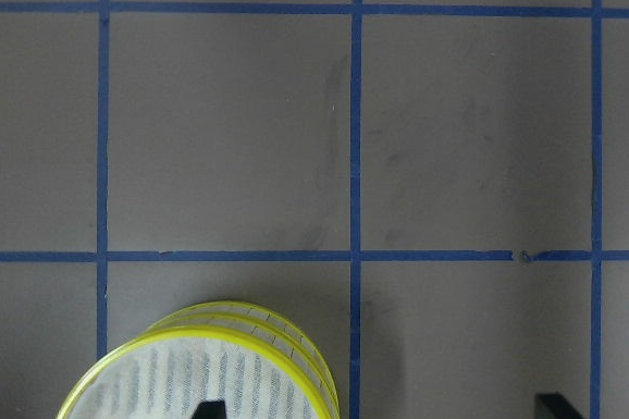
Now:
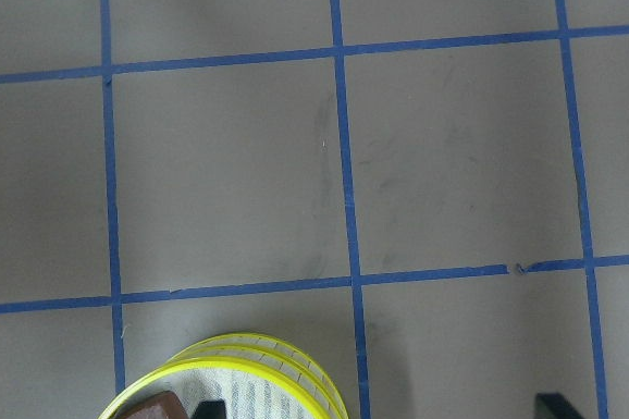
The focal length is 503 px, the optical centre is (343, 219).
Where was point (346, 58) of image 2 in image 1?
[364, 17]
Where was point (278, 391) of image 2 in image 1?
[268, 365]
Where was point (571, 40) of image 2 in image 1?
[604, 21]
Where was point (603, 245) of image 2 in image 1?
[612, 239]
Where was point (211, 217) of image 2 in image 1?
[208, 177]
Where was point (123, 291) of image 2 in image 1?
[110, 248]
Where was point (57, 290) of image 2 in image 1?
[38, 241]
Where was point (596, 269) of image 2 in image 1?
[603, 262]
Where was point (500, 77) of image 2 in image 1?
[525, 53]
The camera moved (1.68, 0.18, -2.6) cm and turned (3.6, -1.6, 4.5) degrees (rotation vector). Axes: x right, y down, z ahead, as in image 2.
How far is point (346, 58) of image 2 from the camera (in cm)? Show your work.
In image 1: (364, 17)
Lens distortion: small
Corrected for the turn = (364, 17) rotated by (-3.6, 1.6, -4.5) degrees = (363, 51)
Disparity in x = 363 - 346 = 17 px
Pixels from centre = 363 - 343 = 20 px
Depth = (focal length * move right - pixels from centre * move ahead) / disparity = (503 * 1.68 - 20 * (-2.6)) / 17 = (845.04 - (-52)) / 17 = 897.04 / 17 = 52.8 cm
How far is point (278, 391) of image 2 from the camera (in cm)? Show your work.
In image 1: (268, 365)
Lens distortion: small
Corrected for the turn = (268, 365) rotated by (-3.6, 1.6, -4.5) degrees = (294, 404)
Disparity in x = 294 - 278 = 16 px
Pixels from centre = 294 - 343 = -49 px
Depth = (focal length * move right - pixels from centre * move ahead) / disparity = (503 * 1.68 - (-49) * (-2.6)) / 16 = (845.04 - 127.4) / 16 = 717.64 / 16 = 44.9 cm
